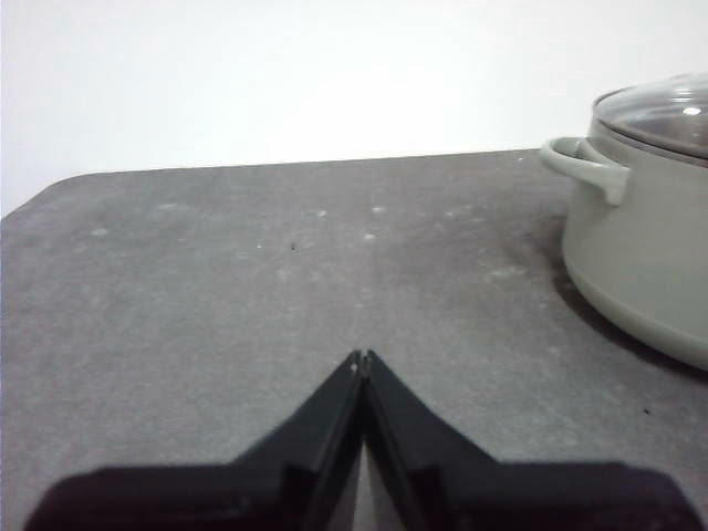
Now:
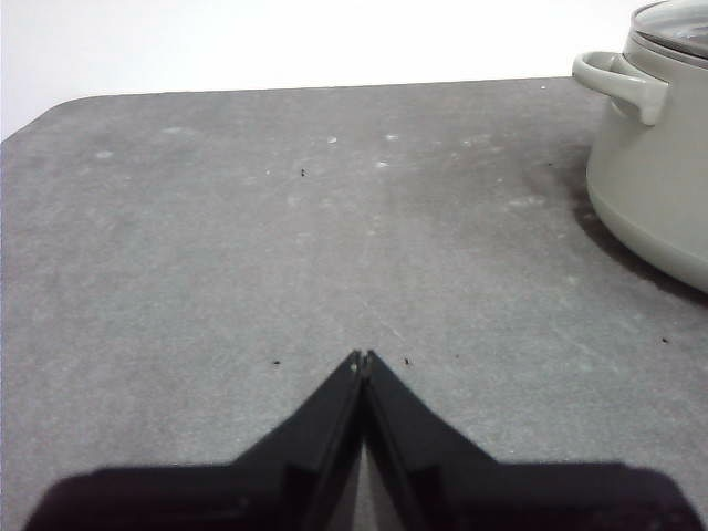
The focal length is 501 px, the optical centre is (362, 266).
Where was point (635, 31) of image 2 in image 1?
[596, 119]
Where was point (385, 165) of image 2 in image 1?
[373, 237]
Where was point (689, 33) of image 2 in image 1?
[646, 117]
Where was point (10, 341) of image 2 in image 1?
[2, 425]
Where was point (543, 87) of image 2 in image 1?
[520, 159]
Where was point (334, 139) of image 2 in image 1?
[324, 213]
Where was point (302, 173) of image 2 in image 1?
[292, 246]
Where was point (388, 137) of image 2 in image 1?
[375, 209]
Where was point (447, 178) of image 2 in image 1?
[432, 250]
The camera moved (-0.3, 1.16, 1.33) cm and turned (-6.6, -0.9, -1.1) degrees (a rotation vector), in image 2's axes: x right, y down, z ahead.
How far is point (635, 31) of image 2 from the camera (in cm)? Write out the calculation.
Match in image 1: (596, 119)
Lens distortion: small
Corrected for the turn = (596, 119) rotated by (6.6, 0.9, 1.1) degrees = (619, 57)
Shift in y = 57 - 31 = 26 px
Pixels from centre = 57 - 266 = -209 px
Depth = (focal length * move down - pixels from centre * move ahead) / shift = (501 * 1.16 - (-209) * 1.33) / 26 = (581.16 - (-277.97)) / 26 = 859.13 / 26 = 33.0 cm
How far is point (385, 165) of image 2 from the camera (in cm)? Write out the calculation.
Match in image 1: (373, 237)
Lens distortion: small
Corrected for the turn = (373, 237) rotated by (6.6, 0.9, 1.1) degrees = (382, 179)
Shift in y = 179 - 165 = 14 px
Pixels from centre = 179 - 266 = -87 px
Depth = (focal length * move down - pixels from centre * move ahead) / shift = (501 * 1.16 - (-87) * 1.33) / 14 = (581.16 - (-115.71)) / 14 = 696.87 / 14 = 49.8 cm
